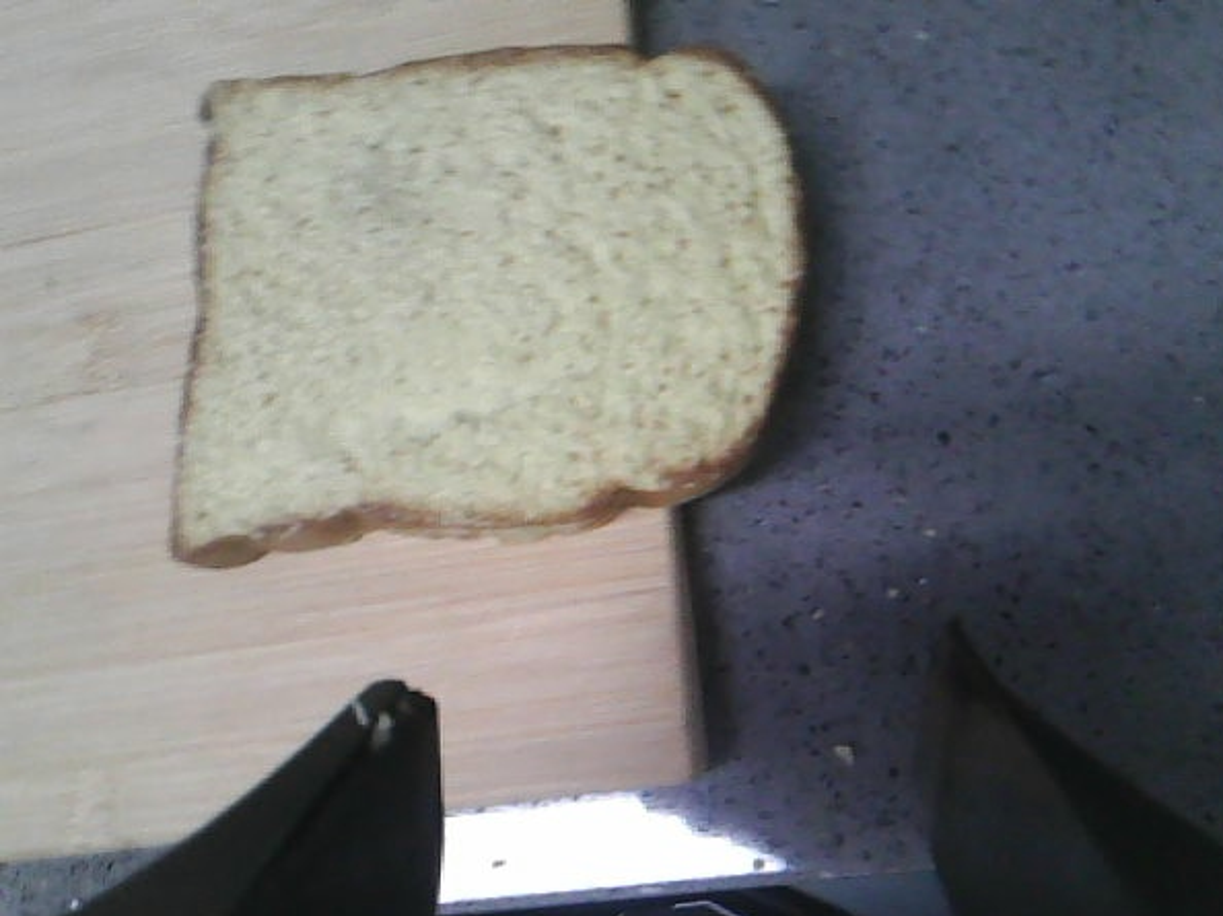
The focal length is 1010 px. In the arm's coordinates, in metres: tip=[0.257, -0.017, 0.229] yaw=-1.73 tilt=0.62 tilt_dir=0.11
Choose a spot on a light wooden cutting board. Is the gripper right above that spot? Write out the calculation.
Light wooden cutting board: at (161, 680)
Going straight down, the gripper lands at: (772, 731)
Offset right in the image ~ -0.142 m
Offset up in the image ~ 0.015 m
Image right, in the arm's axes = (cos(yaw), sin(yaw)) = (cos(-1.73), sin(-1.73)) = (-0.159, -0.987)
Image up, in the arm's axes = (-sin(yaw), cos(yaw)) = (0.987, -0.159)
Move = offset right * image right + offset up * image up = -0.142 * (-0.159, -0.987) + 0.015 * (0.987, -0.159) = (0.037, 0.138) m
Goal = tip + move = (0.257, -0.017) + (0.037, 0.138) = (0.294, 0.121) m
Length of the move = sqrt(0.037**2 + 0.138**2) = 0.143 m
Lined up (within 0.02 m)? 0.143 >= 0.02, so no
